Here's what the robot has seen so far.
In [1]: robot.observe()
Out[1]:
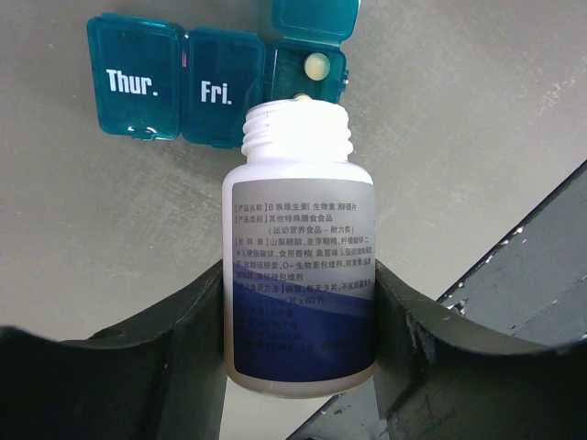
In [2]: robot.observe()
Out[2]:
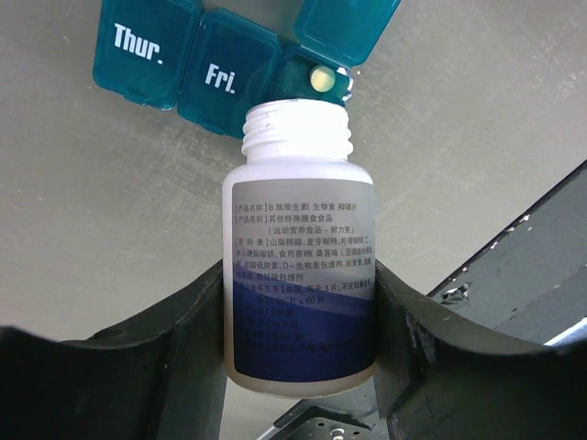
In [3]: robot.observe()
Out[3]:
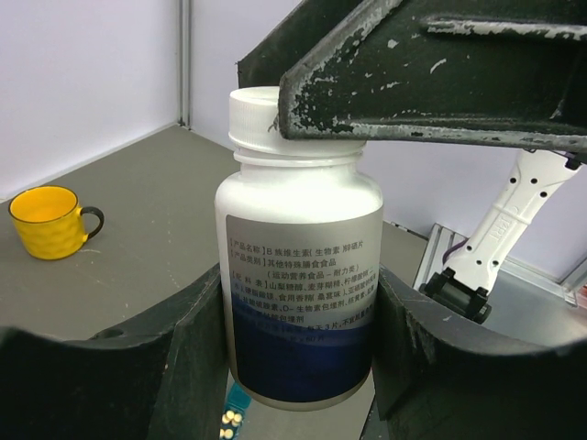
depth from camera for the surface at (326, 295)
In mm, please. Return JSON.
{"value_mm": 94}
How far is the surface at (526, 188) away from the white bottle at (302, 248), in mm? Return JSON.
{"value_mm": 431}
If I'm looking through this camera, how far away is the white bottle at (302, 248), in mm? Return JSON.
{"value_mm": 89}
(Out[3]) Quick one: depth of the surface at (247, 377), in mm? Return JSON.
{"value_mm": 109}
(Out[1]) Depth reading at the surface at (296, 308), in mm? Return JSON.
{"value_mm": 97}
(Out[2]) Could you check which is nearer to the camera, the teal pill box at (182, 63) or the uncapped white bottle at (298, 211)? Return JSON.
{"value": "uncapped white bottle"}
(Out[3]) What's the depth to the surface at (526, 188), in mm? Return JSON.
{"value_mm": 421}
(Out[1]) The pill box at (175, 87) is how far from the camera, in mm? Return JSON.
{"value_mm": 124}
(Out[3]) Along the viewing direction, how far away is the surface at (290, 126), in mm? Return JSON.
{"value_mm": 76}
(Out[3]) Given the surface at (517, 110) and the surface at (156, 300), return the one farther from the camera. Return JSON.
{"value": "surface at (156, 300)"}
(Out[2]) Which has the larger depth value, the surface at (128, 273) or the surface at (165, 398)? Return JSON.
{"value": "surface at (128, 273)"}
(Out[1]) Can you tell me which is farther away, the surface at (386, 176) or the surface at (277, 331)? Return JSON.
{"value": "surface at (386, 176)"}
